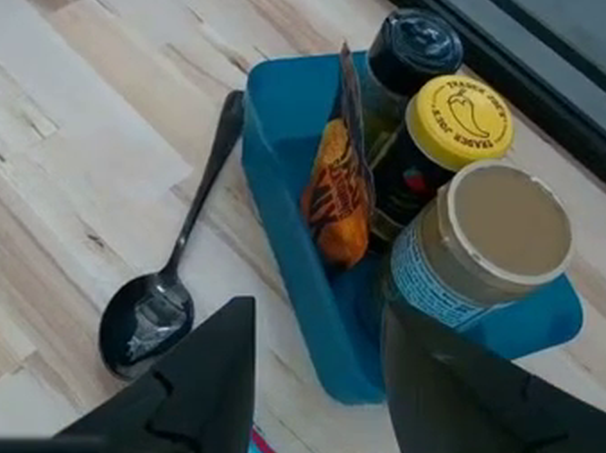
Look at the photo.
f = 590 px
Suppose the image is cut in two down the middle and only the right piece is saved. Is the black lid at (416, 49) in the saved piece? yes
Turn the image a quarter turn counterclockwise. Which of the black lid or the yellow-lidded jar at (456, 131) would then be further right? the yellow-lidded jar
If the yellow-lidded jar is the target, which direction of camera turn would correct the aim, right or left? right
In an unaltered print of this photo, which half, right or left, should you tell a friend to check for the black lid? right
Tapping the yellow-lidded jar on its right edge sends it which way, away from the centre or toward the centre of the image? toward the centre
